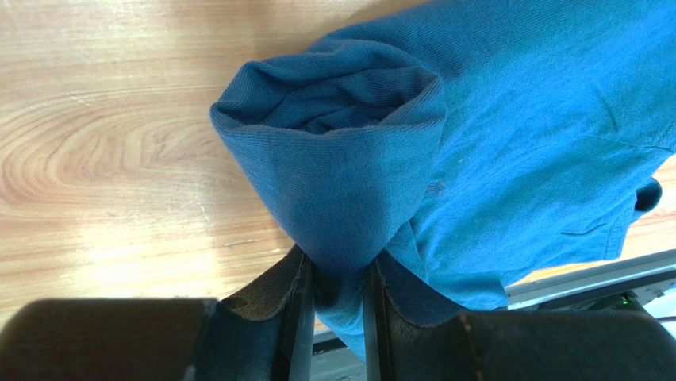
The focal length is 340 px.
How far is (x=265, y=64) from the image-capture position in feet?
0.344

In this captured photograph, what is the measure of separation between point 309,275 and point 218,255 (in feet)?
0.292

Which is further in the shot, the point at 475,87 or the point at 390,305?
the point at 475,87

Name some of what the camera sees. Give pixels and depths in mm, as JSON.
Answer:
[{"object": "rolled t-shirt", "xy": [508, 135], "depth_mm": 153}]

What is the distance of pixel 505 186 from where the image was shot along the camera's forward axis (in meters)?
0.178

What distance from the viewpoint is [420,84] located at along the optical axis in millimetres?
111

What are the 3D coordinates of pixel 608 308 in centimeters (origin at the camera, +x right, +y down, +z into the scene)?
(28.8, 12.5, 36.9)

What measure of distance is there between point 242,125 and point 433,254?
14.0 cm

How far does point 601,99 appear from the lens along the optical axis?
154 mm

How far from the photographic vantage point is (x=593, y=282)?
351mm

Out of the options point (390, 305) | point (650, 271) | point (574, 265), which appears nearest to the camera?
point (390, 305)

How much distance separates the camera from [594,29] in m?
0.127

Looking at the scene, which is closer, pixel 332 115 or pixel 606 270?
pixel 332 115

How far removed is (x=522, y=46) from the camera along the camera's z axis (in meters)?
0.123

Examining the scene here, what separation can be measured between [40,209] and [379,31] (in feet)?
0.449

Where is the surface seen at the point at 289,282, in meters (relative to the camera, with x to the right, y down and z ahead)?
(-0.013, 0.022, 0.085)

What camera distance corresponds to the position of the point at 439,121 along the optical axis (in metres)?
0.111

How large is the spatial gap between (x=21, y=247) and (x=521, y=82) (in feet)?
0.683
